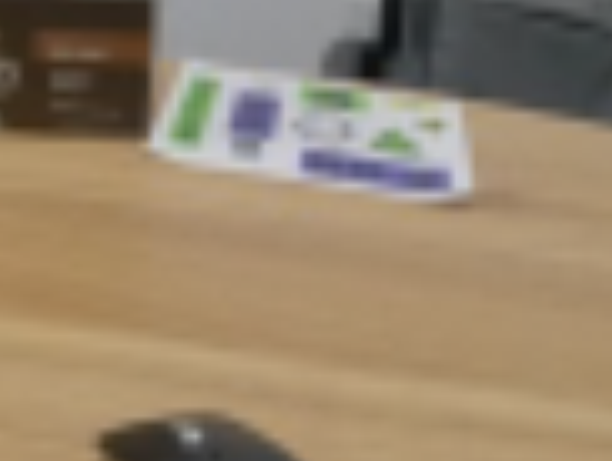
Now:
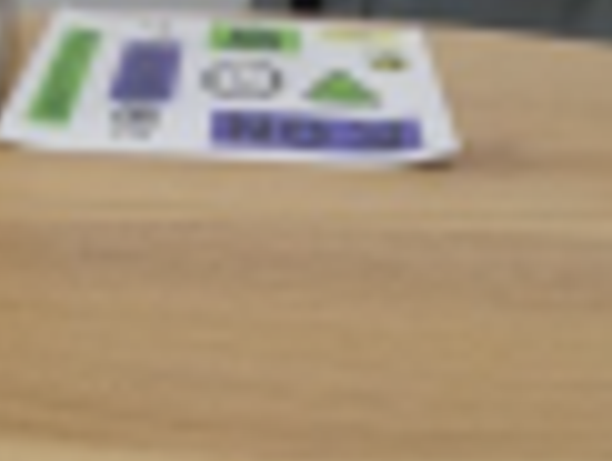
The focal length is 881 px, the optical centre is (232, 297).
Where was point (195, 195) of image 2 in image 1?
[286, 205]
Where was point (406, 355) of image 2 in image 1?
[423, 319]
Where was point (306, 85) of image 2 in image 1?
[369, 136]
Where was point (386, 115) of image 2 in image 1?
[426, 164]
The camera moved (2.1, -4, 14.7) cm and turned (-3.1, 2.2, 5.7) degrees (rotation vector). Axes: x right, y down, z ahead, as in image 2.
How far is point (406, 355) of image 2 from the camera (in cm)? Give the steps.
Same point in image 1: (423, 319)
Lens distortion: small
Corrected for the turn = (423, 319) rotated by (3.1, -2.2, -5.7) degrees = (387, 254)
Shift in y = 254 − 355 = -101 px
Pixels from centre = 254 − 297 = -43 px
Depth = (focal length × move down − pixels from centre × move ahead) ÷ shift = (881 × (-4) − (-43) × 14.7) ÷ (-101) = (-3524 − (-632.1)) ÷ (-101) = -2891.9 ÷ (-101) = 28.6 cm
